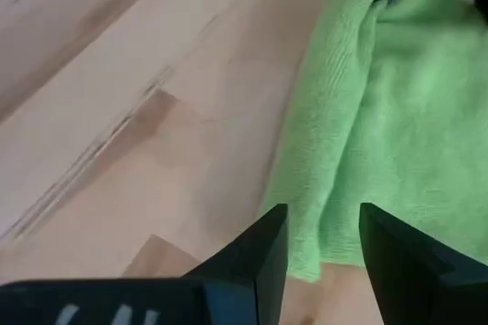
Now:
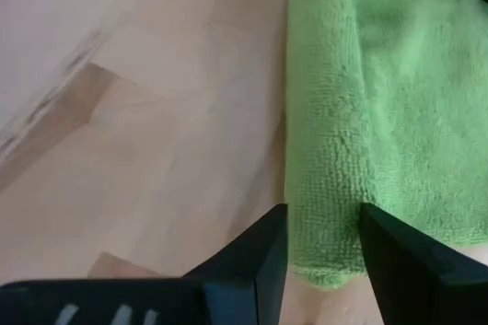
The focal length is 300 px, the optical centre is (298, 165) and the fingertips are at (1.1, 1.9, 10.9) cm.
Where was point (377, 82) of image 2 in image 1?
[384, 111]
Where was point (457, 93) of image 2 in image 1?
[469, 125]
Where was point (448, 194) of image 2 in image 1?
[444, 220]
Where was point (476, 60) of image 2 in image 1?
out of view
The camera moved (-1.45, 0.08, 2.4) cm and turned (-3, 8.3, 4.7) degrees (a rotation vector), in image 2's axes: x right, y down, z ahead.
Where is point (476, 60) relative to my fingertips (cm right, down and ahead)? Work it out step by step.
Match in image 1: out of view, so can't triangulate
Depth by eye ≈ 19.3 cm
Right of the camera ≈ 11.6 cm
Down from the camera ≈ -6.8 cm
Offset = (right, down, depth) − fingertips = (11.6, -6.8, 19.3) − (1.1, 1.9, 10.9) = (10.5, -8.7, 8.4) cm
Between the fingers? no
